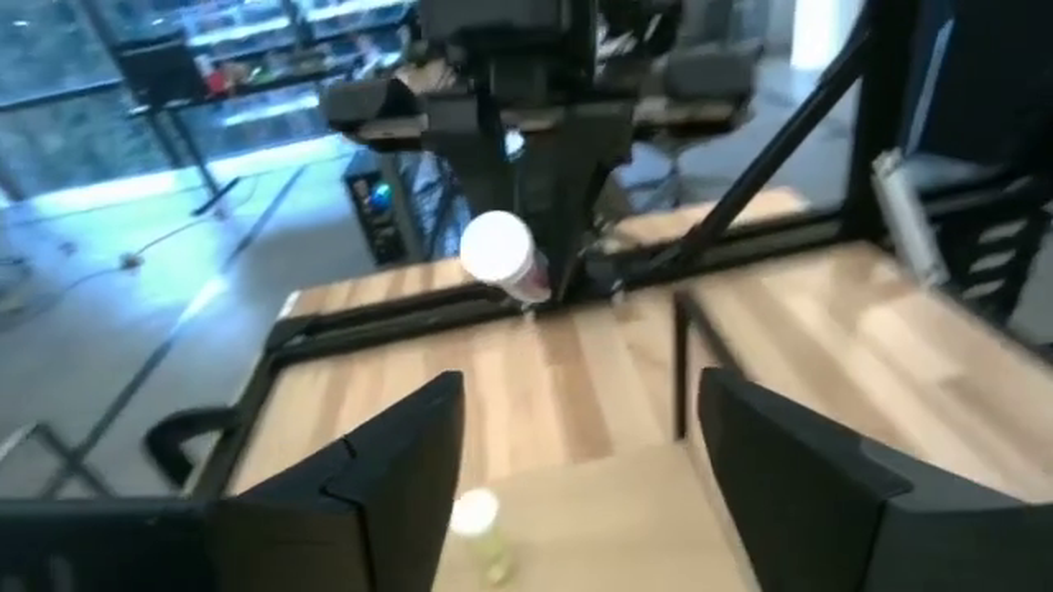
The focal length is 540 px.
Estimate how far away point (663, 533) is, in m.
0.335
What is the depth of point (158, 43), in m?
3.822
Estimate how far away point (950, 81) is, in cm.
242.5
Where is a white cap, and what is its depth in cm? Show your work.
Pixel: (496, 239)
Opposite edges: (461, 247), (533, 247)
Span in pixels = 533 - 461 = 72 px
Real span ≈ 2.5 cm
Distance = focal length × real span / span in pixels = 540 × 2.5 / 72 = 18.8 cm
